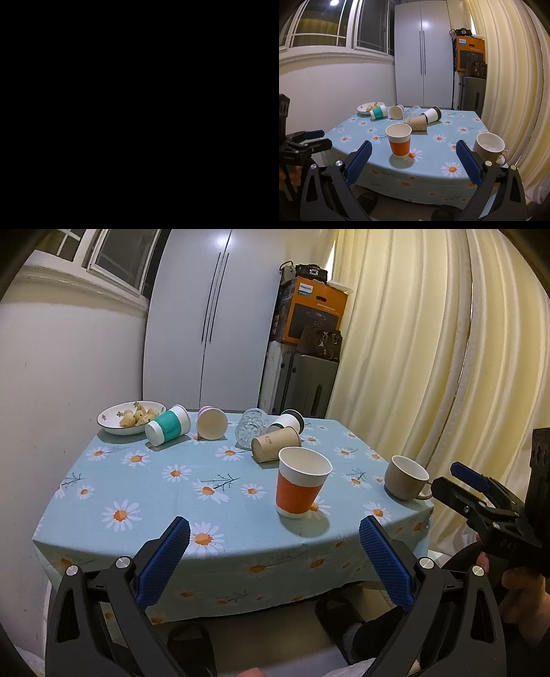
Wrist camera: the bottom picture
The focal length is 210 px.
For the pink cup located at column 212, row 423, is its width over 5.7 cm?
yes
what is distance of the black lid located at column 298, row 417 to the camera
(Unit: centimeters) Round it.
Estimated at 55 cm.
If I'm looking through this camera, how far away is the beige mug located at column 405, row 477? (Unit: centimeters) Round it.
Maybe 37 cm.
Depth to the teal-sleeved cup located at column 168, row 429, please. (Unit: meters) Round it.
About 0.41 m.
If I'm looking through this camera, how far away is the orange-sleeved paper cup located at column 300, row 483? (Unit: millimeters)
It's roughly 276 mm from the lens.
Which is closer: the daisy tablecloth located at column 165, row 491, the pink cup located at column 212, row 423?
The closer one is the daisy tablecloth.
